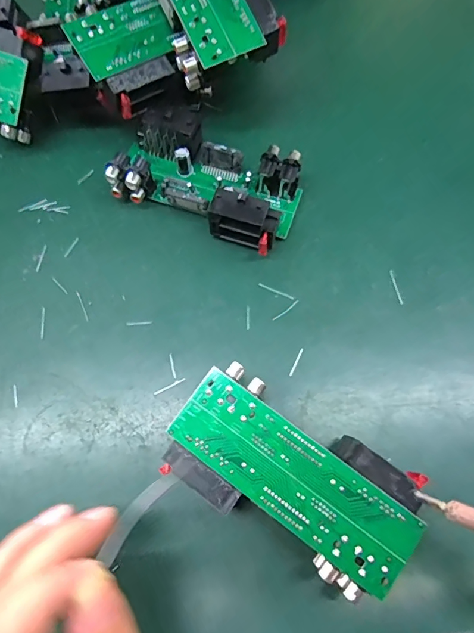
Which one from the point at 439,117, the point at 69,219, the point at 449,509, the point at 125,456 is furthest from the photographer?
the point at 439,117

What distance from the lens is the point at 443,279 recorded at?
0.894ft

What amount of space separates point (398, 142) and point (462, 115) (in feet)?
0.171

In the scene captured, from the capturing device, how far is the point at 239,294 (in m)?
0.267

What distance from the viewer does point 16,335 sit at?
10.25 inches

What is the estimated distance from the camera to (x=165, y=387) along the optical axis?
0.815 ft

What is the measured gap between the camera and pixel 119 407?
24.5 cm

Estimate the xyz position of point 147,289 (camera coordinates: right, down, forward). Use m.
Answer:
(-0.056, -0.017, 0.266)

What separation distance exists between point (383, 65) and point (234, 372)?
11.35 inches

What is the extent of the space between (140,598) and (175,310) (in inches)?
6.07

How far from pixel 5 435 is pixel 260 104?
286 mm

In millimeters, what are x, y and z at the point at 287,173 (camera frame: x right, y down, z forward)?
(32, -90, 268)

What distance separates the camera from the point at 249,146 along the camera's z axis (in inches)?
12.03

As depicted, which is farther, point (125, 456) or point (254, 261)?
point (254, 261)

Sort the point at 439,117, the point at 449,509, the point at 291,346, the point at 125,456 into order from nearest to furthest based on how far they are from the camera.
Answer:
the point at 449,509
the point at 125,456
the point at 291,346
the point at 439,117

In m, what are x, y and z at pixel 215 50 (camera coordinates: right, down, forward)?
(-0.013, -0.154, 0.245)

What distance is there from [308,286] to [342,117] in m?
0.148

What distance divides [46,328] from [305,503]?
0.181 metres

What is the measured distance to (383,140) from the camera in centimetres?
31.4

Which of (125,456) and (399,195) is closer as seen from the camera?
(125,456)

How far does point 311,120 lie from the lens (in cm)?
32.2

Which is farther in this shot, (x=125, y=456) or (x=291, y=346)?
(x=291, y=346)

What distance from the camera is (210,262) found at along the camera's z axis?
27.2 centimetres
